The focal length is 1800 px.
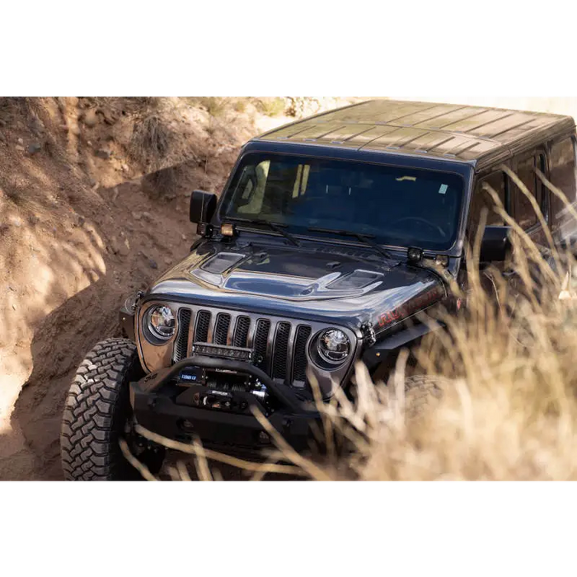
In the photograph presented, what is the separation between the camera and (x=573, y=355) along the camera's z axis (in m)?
10.4

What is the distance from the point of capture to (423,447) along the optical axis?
8.42 metres

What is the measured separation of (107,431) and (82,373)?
414mm

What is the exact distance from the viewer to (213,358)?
9.17 metres

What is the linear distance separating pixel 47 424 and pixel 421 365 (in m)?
3.43

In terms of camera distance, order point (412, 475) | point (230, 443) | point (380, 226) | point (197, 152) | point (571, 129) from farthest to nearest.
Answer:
point (197, 152) > point (571, 129) > point (380, 226) > point (230, 443) > point (412, 475)

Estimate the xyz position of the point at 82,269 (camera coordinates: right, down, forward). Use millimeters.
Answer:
(-1607, -151, 14031)

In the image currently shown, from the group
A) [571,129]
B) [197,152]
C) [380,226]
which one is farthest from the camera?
[197,152]

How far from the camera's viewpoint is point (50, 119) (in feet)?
54.1

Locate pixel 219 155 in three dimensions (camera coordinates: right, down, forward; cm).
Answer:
(-75, -144, 1948)

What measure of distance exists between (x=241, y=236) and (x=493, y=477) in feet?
14.0

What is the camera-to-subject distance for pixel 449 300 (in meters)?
10.5

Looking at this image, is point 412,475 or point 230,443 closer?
point 412,475

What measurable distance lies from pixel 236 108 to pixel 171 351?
544 inches

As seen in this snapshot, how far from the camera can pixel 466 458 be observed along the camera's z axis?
775 centimetres

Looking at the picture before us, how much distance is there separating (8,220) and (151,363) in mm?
3750

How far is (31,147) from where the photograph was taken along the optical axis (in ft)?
49.4

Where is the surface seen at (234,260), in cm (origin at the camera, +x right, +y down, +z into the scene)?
(-32, -16, 1052)

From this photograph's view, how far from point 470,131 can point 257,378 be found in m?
3.93

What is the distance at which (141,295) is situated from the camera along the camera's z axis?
403 inches

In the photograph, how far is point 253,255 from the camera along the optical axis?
10648mm

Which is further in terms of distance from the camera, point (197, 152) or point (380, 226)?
point (197, 152)
